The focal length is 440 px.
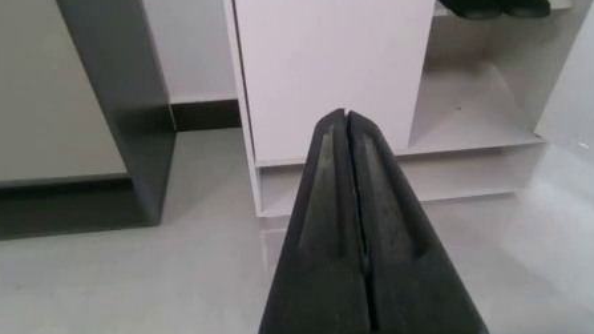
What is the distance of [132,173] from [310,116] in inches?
11.83

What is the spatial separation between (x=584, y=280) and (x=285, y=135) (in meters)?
0.562

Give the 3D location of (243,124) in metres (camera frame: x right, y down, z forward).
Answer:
(-0.079, -0.064, 0.647)

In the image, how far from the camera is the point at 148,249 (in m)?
0.772

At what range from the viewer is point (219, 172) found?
0.896 m

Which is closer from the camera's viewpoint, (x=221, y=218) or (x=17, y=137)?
(x=17, y=137)

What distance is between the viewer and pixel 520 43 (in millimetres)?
767

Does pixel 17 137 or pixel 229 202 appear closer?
pixel 17 137

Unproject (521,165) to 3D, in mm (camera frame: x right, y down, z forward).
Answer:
(416, -2, 787)

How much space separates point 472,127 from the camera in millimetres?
760

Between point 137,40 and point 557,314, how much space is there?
0.835 m

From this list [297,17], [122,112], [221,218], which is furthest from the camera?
[221,218]

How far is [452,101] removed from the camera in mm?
800

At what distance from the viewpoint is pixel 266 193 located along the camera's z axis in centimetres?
82.1

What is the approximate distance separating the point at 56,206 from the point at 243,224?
336 mm

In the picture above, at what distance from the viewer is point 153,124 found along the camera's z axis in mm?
817

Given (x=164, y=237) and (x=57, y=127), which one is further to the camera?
(x=164, y=237)

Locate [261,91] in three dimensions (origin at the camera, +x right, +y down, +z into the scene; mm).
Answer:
(-50, -107, 610)

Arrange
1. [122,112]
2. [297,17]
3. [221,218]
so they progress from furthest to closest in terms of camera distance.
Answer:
1. [221,218]
2. [122,112]
3. [297,17]

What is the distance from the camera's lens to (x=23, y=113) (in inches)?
23.59

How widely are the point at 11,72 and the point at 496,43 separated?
84.1cm

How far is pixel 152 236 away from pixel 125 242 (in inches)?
1.80

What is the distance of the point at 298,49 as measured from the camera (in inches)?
22.36
